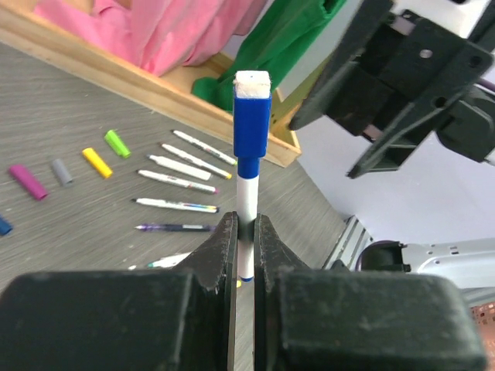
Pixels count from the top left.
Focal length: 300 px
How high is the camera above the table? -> 31.9 cm
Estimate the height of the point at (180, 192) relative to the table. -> 0.0 cm
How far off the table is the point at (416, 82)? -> 31.2 cm
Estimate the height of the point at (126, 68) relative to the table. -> 5.0 cm
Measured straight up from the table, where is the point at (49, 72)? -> 0.0 cm
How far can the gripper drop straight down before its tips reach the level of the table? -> 22.4 cm
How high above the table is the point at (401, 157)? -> 26.9 cm
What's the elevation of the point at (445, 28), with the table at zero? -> 34.7 cm
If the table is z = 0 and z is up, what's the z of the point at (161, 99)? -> 2.7 cm
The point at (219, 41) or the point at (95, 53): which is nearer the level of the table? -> the point at (95, 53)
